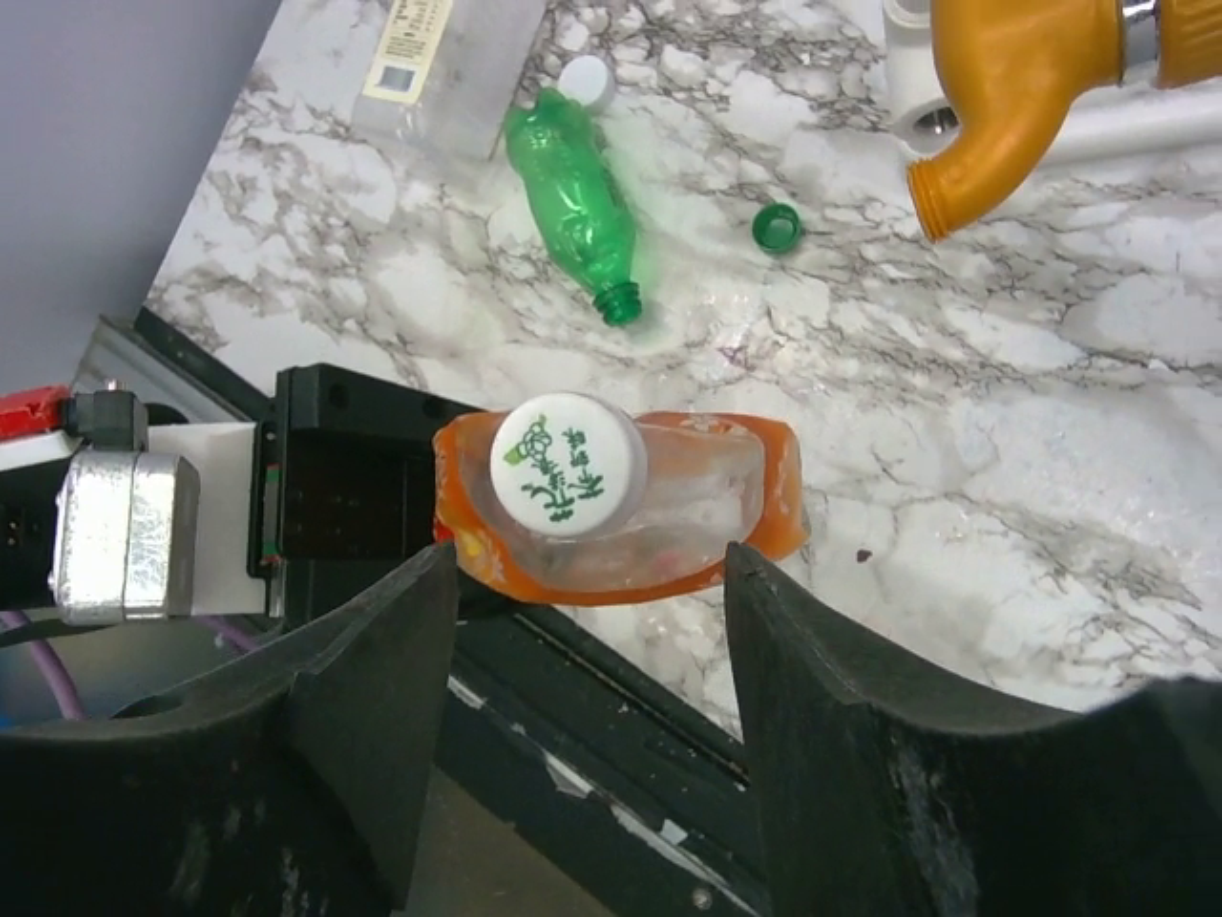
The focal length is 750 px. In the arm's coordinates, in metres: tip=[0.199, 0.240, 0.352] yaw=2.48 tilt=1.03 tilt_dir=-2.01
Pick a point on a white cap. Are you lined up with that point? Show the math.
White cap: at (569, 459)
Where the gripper would land if it went straight down: (664, 559)
Offset right in the picture ≈ -0.002 m
Offset up in the picture ≈ 0.020 m
Picture right, in the arm's axes = (cos(yaw), sin(yaw)) = (cos(2.48), sin(2.48)) = (-0.789, 0.614)
Picture up, in the arm's axes = (-sin(yaw), cos(yaw)) = (-0.614, -0.789)
Move = offset right * picture right + offset up * picture up = -0.002 * (-0.789, 0.614) + 0.020 * (-0.614, -0.789) = (-0.011, -0.017) m
Target = tip + move = (0.199, 0.240) + (-0.011, -0.017) = (0.188, 0.223) m
Distance to move = sqrt((-0.011)^2 + (-0.017)^2) = 0.02025 m
Lined up (within 0.02 m)? 0.02025 >= 0.02, so no
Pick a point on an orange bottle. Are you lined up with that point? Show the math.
Orange bottle: at (575, 501)
Where the gripper would land if it went straight down: (664, 559)
Offset right in the picture ≈ -0.001 m
Offset up in the picture ≈ 0.012 m
Picture right, in the arm's axes = (cos(yaw), sin(yaw)) = (cos(2.48), sin(2.48)) = (-0.789, 0.614)
Picture up, in the arm's axes = (-sin(yaw), cos(yaw)) = (-0.614, -0.789)
Move = offset right * picture right + offset up * picture up = -0.001 * (-0.789, 0.614) + 0.012 * (-0.614, -0.789) = (-0.007, -0.010) m
Target = tip + move = (0.199, 0.240) + (-0.007, -0.010) = (0.192, 0.230) m
Distance to move = sqrt((-0.007)^2 + (-0.010)^2) = 0.012 m
Lined up (within 0.02 m)? 0.012 < 0.02, so yes
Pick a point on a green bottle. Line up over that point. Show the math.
Green bottle: at (579, 209)
Where the gripper would land if it went straight down: (664, 559)
Offset right in the picture ≈ -0.121 m
Offset up in the picture ≈ 0.219 m
Picture right, in the arm's axes = (cos(yaw), sin(yaw)) = (cos(2.48), sin(2.48)) = (-0.789, 0.614)
Picture up, in the arm's axes = (-sin(yaw), cos(yaw)) = (-0.614, -0.789)
Move = offset right * picture right + offset up * picture up = -0.121 * (-0.789, 0.614) + 0.219 * (-0.614, -0.789) = (-0.039, -0.247) m
Target = tip + move = (0.199, 0.240) + (-0.039, -0.247) = (0.160, -0.007) m
Distance to move = sqrt((-0.039)^2 + (-0.247)^2) = 0.250 m
Already lined up (within 0.02 m)? 0.250 >= 0.02, so no
